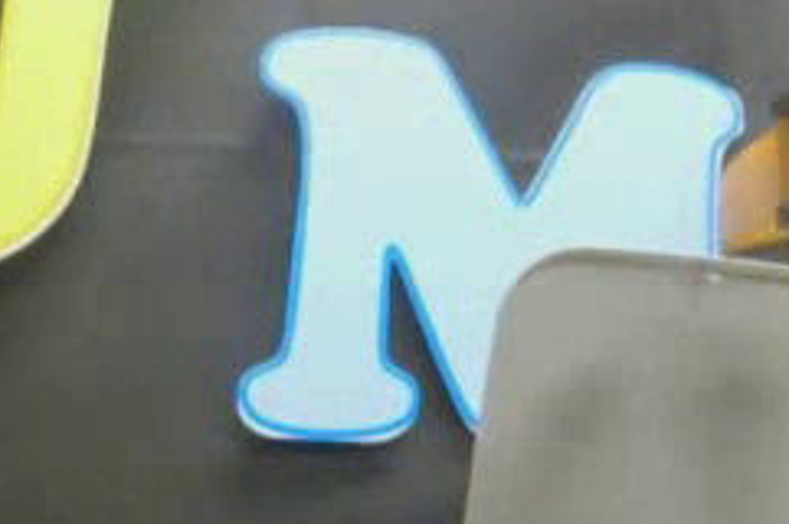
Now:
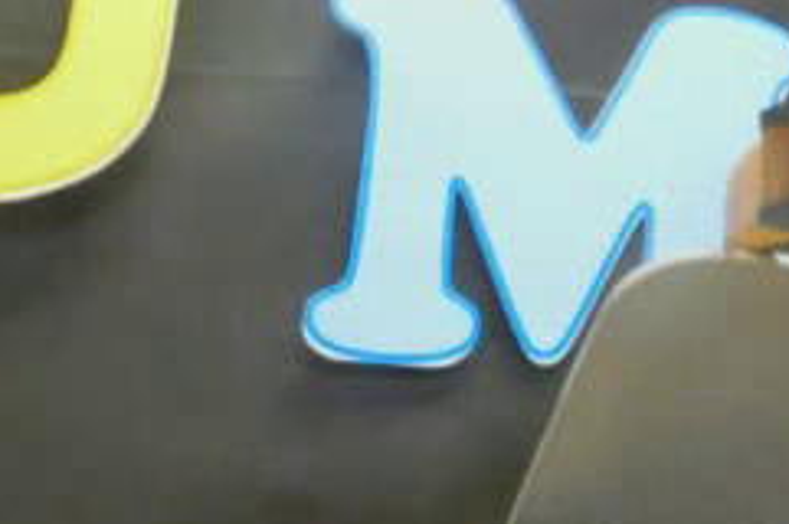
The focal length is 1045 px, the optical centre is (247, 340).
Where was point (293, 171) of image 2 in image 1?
[223, 243]
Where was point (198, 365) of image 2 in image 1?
[130, 443]
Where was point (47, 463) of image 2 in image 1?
out of view
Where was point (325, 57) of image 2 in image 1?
[255, 123]
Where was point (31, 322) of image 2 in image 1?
out of view
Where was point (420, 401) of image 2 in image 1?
[359, 477]
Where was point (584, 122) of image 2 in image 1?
[521, 186]
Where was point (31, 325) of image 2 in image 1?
out of view
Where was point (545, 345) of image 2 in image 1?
[486, 413]
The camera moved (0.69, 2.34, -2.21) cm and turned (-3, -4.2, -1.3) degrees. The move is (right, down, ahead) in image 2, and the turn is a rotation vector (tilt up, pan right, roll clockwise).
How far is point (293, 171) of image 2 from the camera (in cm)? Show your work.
In image 1: (223, 243)
Lens distortion: too large to triangulate
Depth by eye ~ 79.8 cm
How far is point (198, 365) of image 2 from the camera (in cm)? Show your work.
In image 1: (130, 443)
Lens distortion: too large to triangulate
Depth by eye ~ 80.0 cm
